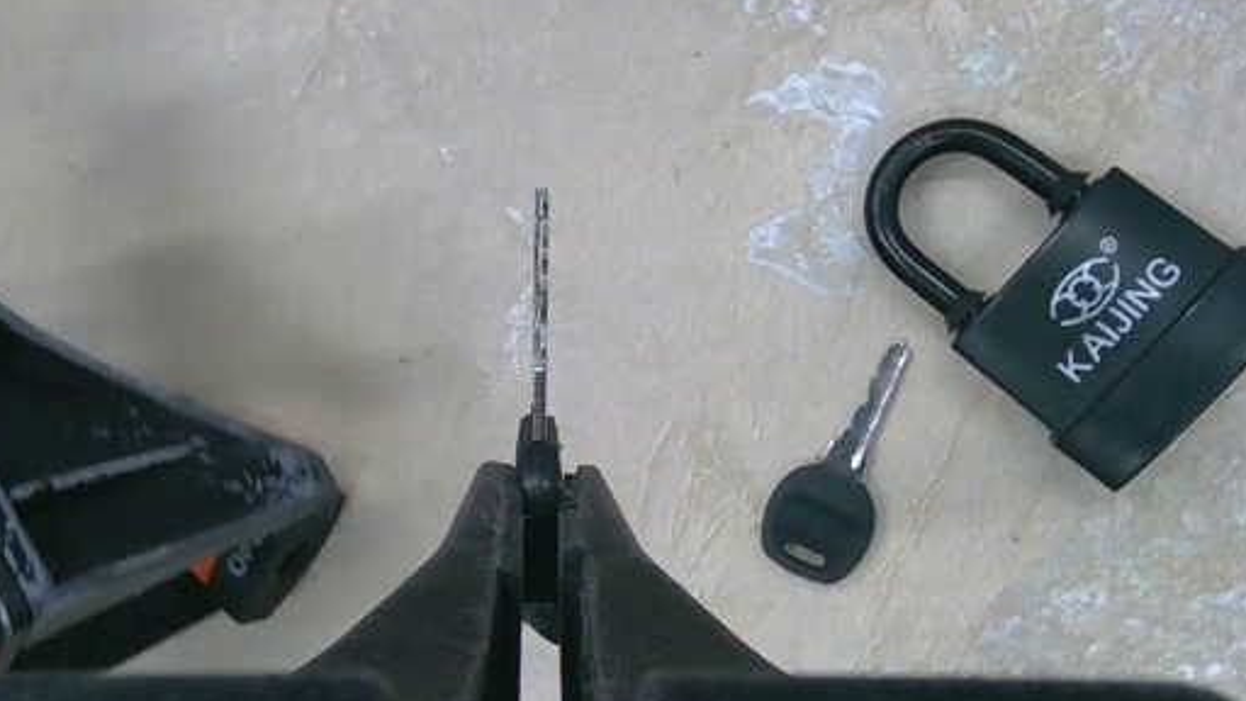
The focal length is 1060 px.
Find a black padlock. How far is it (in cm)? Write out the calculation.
Location: (1140, 312)
Endpoints: (930, 124), (1213, 399)
Size in pixels = √((1213 - 930)² + (399 - 124)²) = 395 px
Physical size ≈ 8.5 cm
Depth = focal length · physical size / size in pixels = 1060 · 8.5 / 395 = 22.8 cm
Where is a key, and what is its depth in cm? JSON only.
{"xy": [818, 509], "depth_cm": 26.5}
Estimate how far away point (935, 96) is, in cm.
25.8
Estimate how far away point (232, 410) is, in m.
0.323
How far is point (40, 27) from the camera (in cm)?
33.9
